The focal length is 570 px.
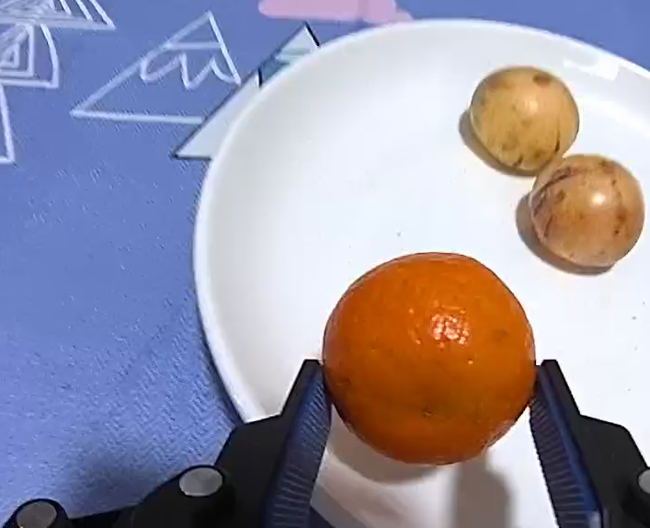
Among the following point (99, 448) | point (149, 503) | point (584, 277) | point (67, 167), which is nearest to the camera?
point (149, 503)

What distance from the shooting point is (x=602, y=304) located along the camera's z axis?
189 millimetres

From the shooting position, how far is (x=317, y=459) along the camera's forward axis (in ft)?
0.349

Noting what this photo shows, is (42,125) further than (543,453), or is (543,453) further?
(42,125)

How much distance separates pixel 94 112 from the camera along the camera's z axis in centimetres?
23.9

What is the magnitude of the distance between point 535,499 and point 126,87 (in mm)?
240

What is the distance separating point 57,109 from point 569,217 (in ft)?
0.743

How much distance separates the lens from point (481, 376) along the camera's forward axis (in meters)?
0.099

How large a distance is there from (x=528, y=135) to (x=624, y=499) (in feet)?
0.539

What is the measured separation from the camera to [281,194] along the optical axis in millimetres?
191

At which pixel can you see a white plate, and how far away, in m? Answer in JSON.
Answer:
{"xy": [346, 183], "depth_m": 0.209}

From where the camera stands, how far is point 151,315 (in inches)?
7.20

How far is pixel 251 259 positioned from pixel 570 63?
0.605 feet

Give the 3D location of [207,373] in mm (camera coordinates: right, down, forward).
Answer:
(-37, 34, 173)

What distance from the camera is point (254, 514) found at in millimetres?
78

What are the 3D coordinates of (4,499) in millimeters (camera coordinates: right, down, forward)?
(-101, 71, 142)

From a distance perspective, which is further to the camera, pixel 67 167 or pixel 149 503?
pixel 67 167

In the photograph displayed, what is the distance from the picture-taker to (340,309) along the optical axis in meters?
0.114
